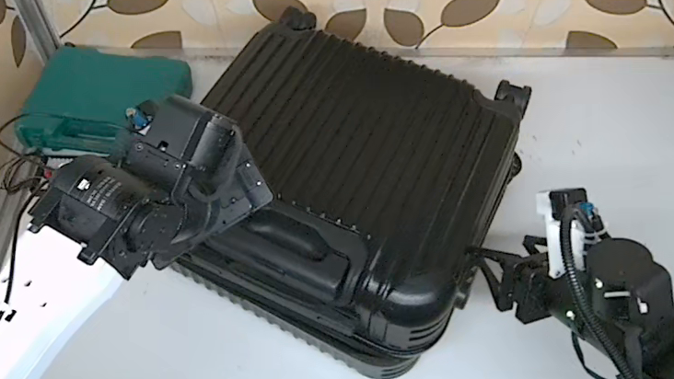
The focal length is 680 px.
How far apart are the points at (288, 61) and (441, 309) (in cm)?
38.8
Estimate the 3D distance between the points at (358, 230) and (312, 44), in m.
0.304
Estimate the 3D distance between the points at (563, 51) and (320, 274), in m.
0.757
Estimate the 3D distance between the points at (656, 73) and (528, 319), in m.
0.695
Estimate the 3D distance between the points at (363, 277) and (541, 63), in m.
0.657
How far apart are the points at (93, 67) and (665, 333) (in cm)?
95.4
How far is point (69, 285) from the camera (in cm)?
44.1
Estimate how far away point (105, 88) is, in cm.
111.2
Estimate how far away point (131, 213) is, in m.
0.461
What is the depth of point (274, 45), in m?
0.951
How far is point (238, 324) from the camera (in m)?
0.897
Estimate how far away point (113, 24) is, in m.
1.226
